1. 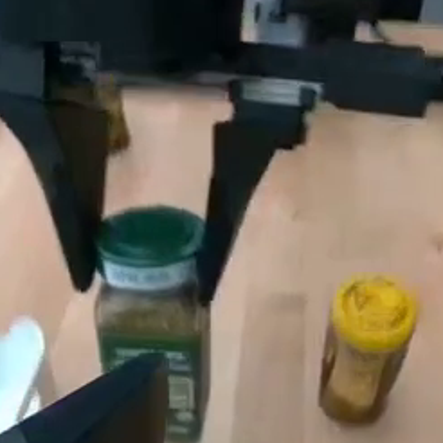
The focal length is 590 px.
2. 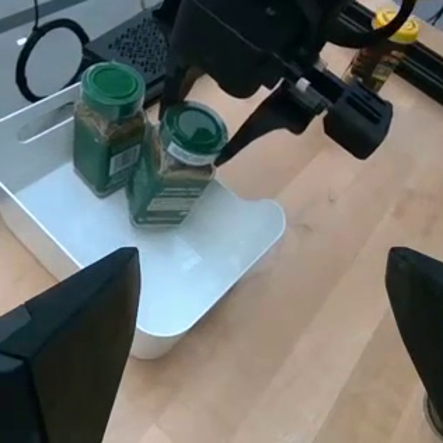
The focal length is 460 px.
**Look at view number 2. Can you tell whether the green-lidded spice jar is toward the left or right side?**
left

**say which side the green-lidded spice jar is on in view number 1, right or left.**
left

